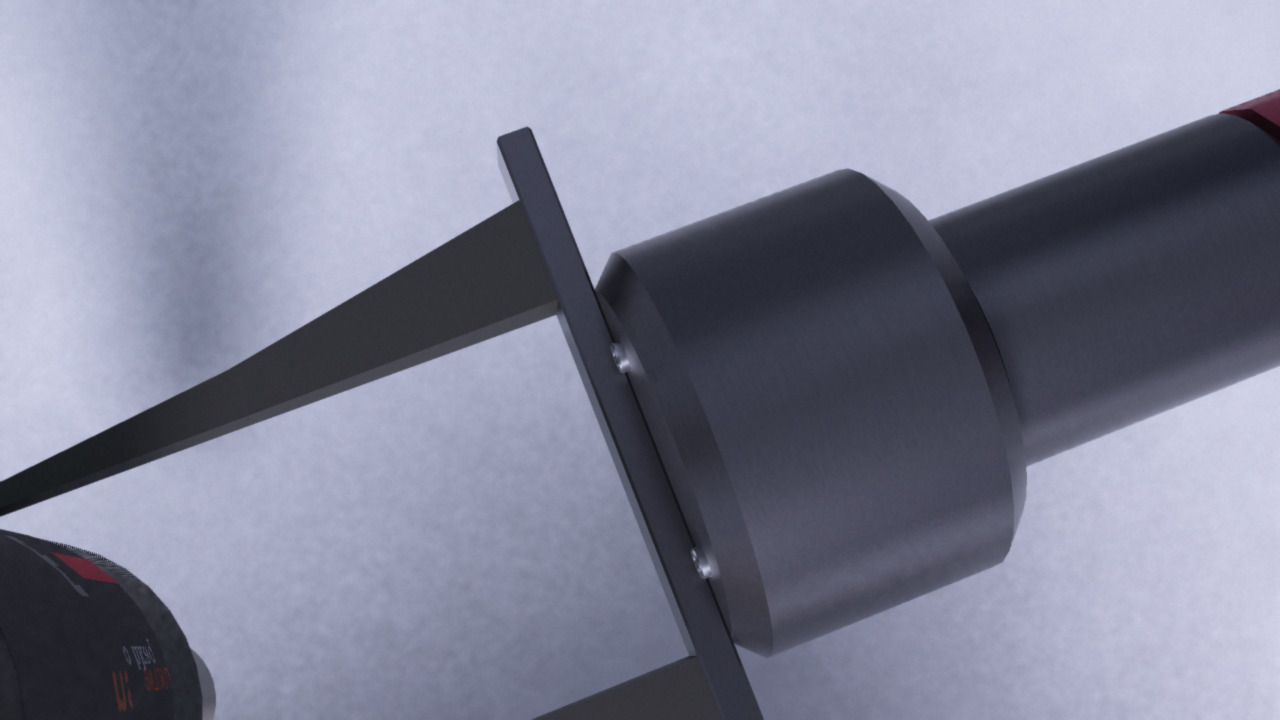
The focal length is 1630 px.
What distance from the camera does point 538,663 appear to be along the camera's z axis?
0.43m

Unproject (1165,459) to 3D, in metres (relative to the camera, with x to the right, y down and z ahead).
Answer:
(0.140, 0.026, 0.433)

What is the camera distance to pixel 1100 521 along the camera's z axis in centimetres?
43.2

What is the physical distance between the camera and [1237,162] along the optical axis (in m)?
0.26

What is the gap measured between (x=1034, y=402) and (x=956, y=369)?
24 millimetres

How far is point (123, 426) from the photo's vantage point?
10.00 inches

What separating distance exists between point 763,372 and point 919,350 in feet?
0.07

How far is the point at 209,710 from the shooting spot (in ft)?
1.17

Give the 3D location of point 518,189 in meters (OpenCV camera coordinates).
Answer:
(-0.019, -0.027, 0.262)

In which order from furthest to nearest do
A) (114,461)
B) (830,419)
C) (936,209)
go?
(936,209) → (114,461) → (830,419)

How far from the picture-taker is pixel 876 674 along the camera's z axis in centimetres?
42.8

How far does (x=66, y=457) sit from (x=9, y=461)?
198 mm

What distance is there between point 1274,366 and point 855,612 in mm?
83

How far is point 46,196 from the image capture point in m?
0.44

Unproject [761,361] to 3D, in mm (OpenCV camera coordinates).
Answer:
(17, 0, 232)

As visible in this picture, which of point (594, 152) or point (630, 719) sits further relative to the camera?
point (594, 152)

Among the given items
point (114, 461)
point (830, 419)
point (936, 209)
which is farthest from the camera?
point (936, 209)

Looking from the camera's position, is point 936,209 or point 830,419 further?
point 936,209

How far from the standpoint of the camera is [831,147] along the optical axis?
0.44 m

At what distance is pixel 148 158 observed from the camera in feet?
1.45

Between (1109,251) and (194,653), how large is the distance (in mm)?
220

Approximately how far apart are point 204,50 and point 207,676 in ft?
0.58

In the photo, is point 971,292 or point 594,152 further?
point 594,152
